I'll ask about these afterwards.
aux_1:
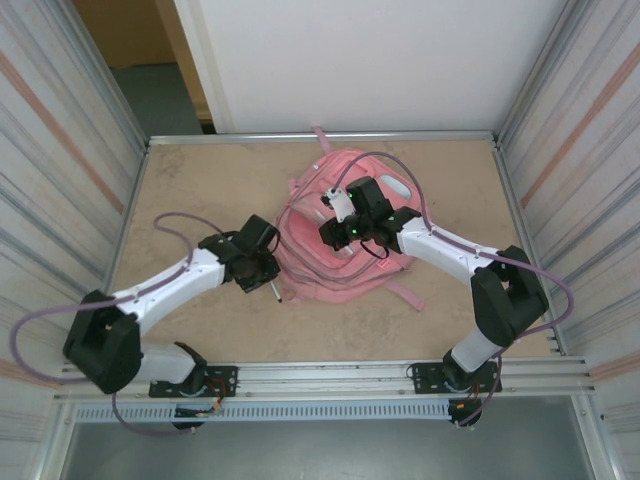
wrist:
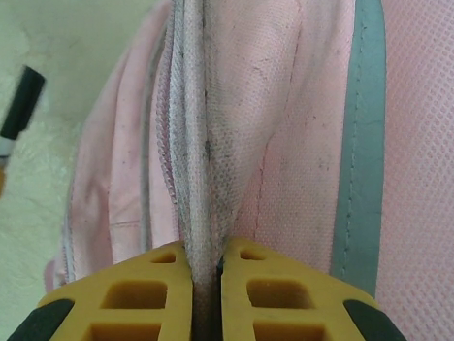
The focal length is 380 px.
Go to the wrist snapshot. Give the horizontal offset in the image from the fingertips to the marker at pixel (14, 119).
My estimate is 0.106 m left.
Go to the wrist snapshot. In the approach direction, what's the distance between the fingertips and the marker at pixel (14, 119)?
About 0.113 m, forward only.
